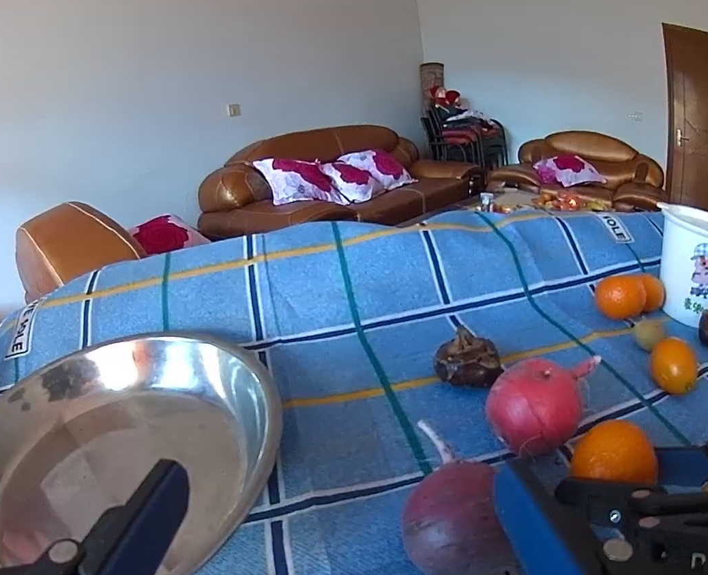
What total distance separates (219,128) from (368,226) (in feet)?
8.656

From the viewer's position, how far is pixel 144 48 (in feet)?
6.777

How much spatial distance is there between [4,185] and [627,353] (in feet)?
8.344

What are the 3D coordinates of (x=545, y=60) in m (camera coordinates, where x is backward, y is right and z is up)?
(-3.415, 1.886, 2.337)

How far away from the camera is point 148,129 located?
2236 millimetres

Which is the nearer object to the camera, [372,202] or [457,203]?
[372,202]

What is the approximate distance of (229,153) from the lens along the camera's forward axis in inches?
106.81

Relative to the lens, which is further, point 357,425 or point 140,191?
point 140,191

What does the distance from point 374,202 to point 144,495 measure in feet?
8.427

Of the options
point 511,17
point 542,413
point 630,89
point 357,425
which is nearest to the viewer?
point 542,413

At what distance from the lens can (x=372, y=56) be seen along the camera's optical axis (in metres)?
3.607

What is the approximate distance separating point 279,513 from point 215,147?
282.2 centimetres

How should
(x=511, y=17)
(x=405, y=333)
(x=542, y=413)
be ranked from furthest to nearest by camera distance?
(x=511, y=17)
(x=405, y=333)
(x=542, y=413)

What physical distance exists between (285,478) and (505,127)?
444.4 centimetres

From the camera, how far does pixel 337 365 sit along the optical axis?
0.295 m

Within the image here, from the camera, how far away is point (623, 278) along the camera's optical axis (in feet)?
1.012

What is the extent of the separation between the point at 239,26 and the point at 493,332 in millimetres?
3102

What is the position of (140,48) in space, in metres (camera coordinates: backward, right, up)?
(-2.045, -1.283, 1.553)

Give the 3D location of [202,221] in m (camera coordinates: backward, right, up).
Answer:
(-2.532, -0.959, 0.444)

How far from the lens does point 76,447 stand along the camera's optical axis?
0.731 ft

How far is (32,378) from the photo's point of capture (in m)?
0.242

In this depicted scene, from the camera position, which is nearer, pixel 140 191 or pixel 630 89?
pixel 140 191

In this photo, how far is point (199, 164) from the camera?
2.559 meters
